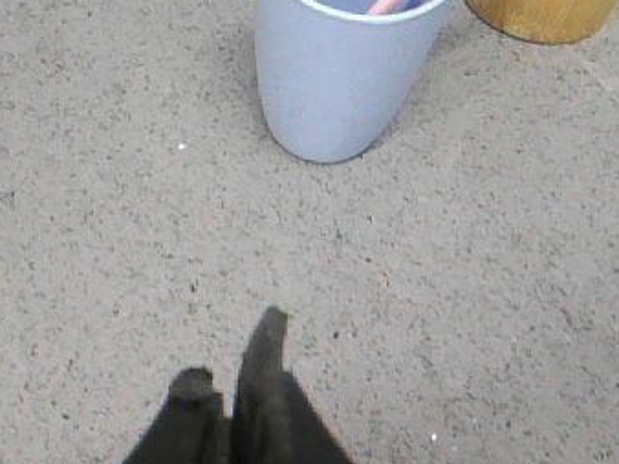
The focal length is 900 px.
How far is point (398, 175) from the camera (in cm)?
41.2
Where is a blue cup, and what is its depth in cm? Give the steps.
Location: (339, 68)
Endpoints: (255, 14), (442, 22)
Span in the image = √((442 - 255)² + (22 - 14)²) = 187 px
Real span ≈ 7.1 cm
Distance = focal length · real span / span in the image = 900 · 7.1 / 187 = 34.2 cm
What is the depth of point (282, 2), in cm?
32.6
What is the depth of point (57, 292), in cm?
36.9
